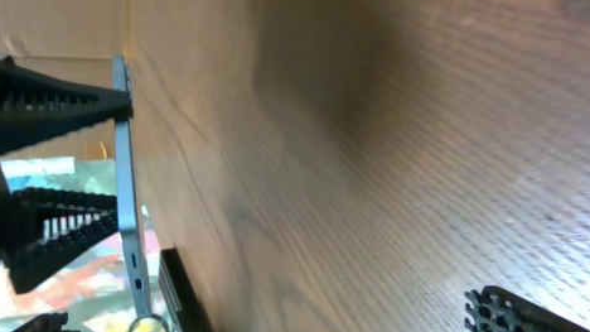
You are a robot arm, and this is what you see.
depth of the surface at <343, 59>
Answer: 22 cm.
What's the camera depth reading for the surface at <246, 243>?
Answer: 34 cm.
Estimate depth: the surface at <280, 157>.
Answer: 28 cm.
How far is the surface at <78, 67> away from the surface at <280, 157>?
Answer: 58 cm.
Could you tell me how far apart the surface at <204, 145> and the surface at <246, 243> really are?
Answer: 12 cm.
Between the surface at <275, 106> and the surface at <343, 59>, how far is it?
Answer: 7 cm.
